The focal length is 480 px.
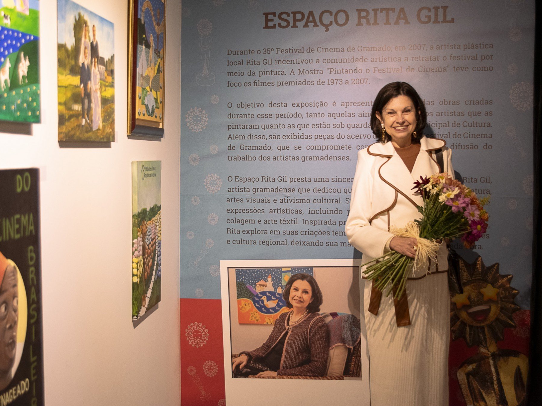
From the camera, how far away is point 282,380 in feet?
9.96

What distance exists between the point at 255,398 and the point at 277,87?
6.47 ft

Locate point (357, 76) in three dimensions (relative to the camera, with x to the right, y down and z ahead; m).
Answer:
(0.53, -0.78, 2.95)

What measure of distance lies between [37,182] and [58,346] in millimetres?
568

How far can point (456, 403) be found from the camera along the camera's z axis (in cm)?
294

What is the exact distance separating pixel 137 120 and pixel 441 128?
5.79 ft

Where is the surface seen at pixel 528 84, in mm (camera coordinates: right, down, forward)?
(1521, -697, 2807)

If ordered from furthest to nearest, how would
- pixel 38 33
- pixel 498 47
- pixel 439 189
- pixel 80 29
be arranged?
1. pixel 498 47
2. pixel 439 189
3. pixel 80 29
4. pixel 38 33

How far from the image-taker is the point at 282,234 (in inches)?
120

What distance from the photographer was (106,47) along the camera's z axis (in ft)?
6.42

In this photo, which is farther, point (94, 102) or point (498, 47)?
point (498, 47)

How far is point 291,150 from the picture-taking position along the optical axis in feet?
9.93

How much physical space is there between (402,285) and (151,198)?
137cm

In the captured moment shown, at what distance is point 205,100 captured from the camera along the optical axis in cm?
307

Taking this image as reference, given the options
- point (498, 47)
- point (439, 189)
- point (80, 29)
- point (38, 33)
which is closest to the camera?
point (38, 33)

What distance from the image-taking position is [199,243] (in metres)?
3.12

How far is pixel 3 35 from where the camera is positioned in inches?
49.5

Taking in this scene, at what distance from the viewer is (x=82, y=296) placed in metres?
1.81

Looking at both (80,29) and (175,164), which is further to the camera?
(175,164)

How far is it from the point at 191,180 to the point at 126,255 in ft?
3.17

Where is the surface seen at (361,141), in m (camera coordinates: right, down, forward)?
(0.56, -0.38, 2.97)

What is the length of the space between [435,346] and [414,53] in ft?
5.58

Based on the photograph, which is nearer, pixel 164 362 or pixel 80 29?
pixel 80 29
